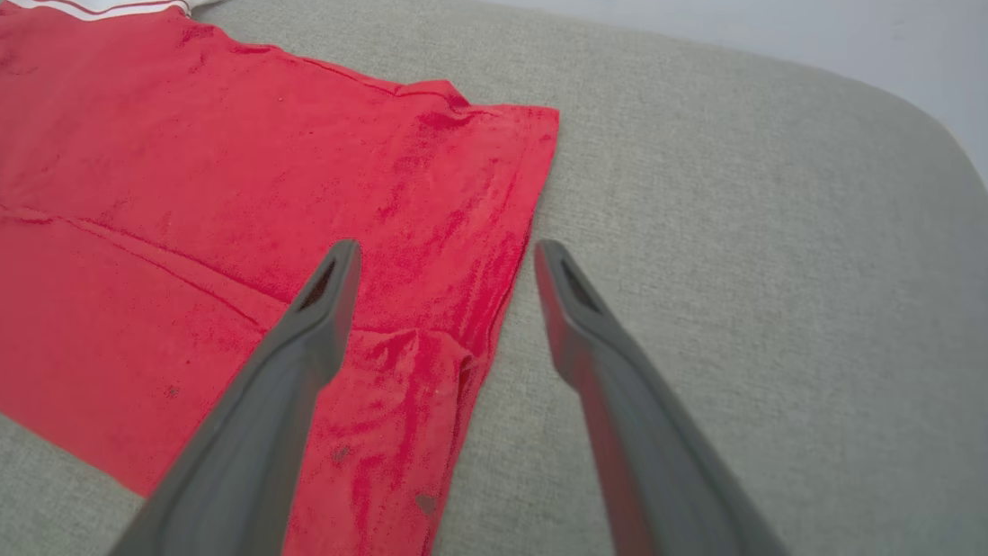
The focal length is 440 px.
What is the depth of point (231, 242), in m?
0.216
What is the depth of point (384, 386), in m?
0.181
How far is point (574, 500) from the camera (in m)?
0.164
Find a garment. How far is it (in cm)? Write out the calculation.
Pixel: (178, 154)
Edges: (94, 465), (268, 45)
Size in pixels = sqrt((268 - 94)^2 + (465 - 45)^2) = 455 px
True size ≈ 25.3 cm
Distance from the camera = focal length * true size / size in pixels = 440 * 25.3 / 455 = 24.5 cm
